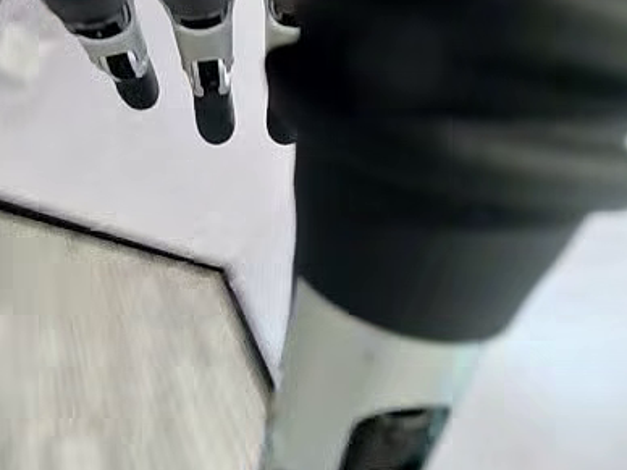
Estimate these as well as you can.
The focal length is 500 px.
How far back from the lens is point [553, 327]? Answer in mm. Tell me briefly.
Answer: Looks like 882 millimetres.
Does the camera see point [54, 262] at a greater distance than point [225, 209]? Return a boolean.
Answer: False
the depth at point [4, 396]? Answer in mm. Answer in a sentence.
Answer: I'd estimate 737 millimetres.
Of point [577, 465] and point [21, 205], which sits deeper in the scene? Answer in a sentence.
Answer: My answer is point [21, 205].
Give me the range from the camera to point [378, 176]. Answer in mm. Answer in a sentence.
Answer: The camera is 63 millimetres from point [378, 176].
